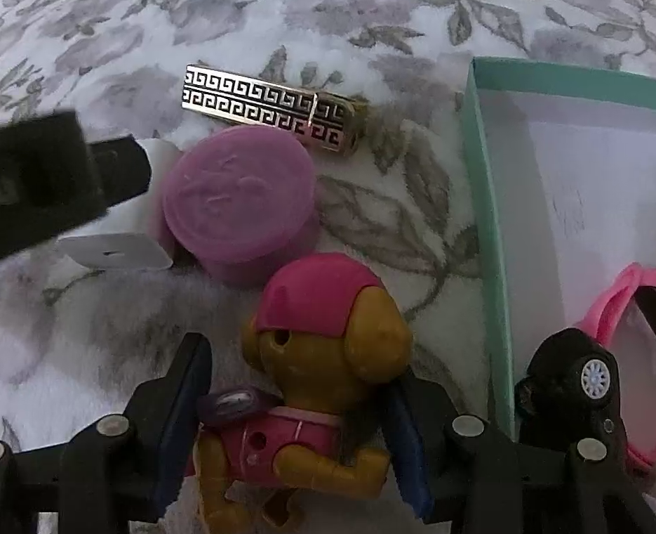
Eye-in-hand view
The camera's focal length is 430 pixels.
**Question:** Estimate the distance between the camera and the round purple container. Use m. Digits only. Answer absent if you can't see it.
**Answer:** 0.127

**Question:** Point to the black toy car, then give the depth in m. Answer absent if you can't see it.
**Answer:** (576, 386), 0.091 meters

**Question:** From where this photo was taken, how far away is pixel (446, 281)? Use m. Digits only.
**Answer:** 0.140

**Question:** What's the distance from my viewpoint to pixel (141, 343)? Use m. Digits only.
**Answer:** 0.138

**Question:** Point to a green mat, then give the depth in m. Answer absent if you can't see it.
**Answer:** absent

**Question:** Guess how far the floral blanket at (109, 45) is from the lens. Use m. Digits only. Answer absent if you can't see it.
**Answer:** 0.218

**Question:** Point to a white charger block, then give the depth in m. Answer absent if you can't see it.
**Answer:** (116, 252), 0.139 meters

